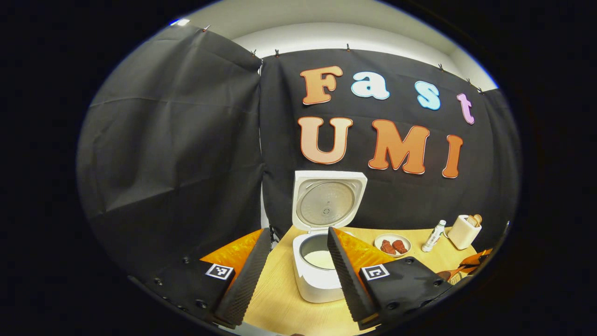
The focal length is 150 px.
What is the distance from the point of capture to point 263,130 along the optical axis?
92.5cm

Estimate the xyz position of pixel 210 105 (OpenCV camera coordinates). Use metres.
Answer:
(-0.417, -0.339, 0.538)

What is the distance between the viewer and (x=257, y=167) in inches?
37.46

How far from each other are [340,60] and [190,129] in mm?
961

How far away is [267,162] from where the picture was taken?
3.196 feet

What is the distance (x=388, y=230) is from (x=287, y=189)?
734mm

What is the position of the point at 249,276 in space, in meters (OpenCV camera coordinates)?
(-0.034, 0.082, 0.072)

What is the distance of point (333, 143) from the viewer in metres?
0.820

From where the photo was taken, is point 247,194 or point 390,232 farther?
point 247,194

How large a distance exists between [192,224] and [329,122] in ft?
3.030

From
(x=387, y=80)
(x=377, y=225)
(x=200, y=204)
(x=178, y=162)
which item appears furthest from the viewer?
(x=377, y=225)

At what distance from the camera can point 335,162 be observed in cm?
83.5

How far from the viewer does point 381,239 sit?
0.611 m

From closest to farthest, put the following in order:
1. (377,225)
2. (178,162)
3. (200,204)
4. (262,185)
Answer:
(178,162), (200,204), (377,225), (262,185)

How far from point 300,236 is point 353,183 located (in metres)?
0.280

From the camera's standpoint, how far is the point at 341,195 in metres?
0.443

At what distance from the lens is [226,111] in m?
0.642

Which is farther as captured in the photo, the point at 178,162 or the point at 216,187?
the point at 216,187

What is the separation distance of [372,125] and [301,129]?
41.6 centimetres

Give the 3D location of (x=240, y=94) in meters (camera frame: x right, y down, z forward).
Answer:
(-0.345, -0.496, 0.708)

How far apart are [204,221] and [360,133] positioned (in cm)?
95.0

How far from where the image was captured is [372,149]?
0.737 metres

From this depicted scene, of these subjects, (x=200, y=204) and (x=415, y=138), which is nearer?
(x=200, y=204)
